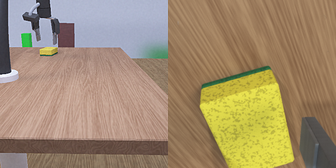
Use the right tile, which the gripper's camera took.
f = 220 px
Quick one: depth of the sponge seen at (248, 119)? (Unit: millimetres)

Approximately 179 millimetres.

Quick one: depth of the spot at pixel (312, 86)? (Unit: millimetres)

Approximately 210 millimetres.

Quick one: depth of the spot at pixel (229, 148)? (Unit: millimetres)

Approximately 193 millimetres.

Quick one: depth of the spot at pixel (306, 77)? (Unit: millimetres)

Approximately 204 millimetres.

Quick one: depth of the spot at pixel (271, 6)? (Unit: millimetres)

Approximately 166 millimetres.

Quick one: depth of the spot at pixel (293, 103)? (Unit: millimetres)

Approximately 218 millimetres.

